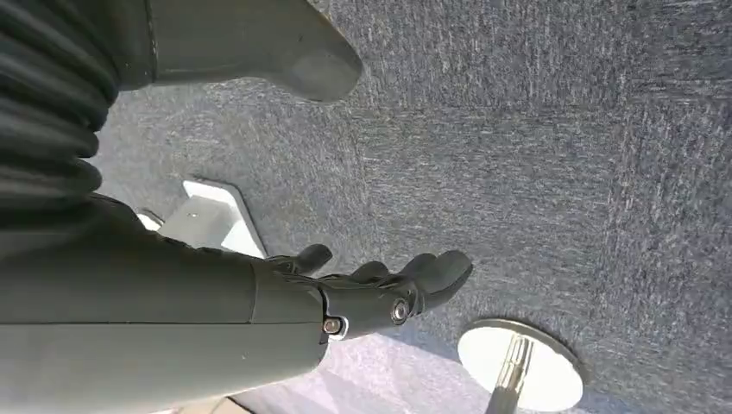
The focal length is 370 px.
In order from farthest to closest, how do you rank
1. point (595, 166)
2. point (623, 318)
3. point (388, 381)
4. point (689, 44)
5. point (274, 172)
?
point (388, 381) → point (274, 172) → point (623, 318) → point (595, 166) → point (689, 44)

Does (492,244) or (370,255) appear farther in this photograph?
(370,255)

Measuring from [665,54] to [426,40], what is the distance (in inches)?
13.16

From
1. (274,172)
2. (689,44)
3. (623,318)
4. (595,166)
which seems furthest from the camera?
(274,172)

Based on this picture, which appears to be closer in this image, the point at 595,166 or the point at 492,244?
the point at 595,166

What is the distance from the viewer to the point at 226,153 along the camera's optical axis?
1123 millimetres

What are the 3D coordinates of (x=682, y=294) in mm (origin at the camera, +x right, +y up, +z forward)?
(579, -156, 678)

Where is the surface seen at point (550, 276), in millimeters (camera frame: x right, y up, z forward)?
(394, -144, 798)

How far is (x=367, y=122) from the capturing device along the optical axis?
79.4 cm

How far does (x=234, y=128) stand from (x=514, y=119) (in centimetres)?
73.8

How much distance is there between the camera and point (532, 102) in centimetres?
60.3

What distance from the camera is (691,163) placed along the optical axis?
1.793 feet

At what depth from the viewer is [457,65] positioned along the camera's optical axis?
0.628 metres

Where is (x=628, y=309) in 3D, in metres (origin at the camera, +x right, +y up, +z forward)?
(0.533, -0.203, 0.752)

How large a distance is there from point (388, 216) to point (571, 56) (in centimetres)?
52.8

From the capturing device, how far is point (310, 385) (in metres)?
2.113

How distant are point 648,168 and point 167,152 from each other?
4.433 ft

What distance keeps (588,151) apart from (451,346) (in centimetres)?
76.4

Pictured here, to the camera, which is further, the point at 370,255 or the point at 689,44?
the point at 370,255

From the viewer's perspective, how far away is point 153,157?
1375mm

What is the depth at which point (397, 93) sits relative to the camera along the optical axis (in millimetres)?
717

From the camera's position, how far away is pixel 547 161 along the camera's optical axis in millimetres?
651

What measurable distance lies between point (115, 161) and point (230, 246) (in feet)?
2.173
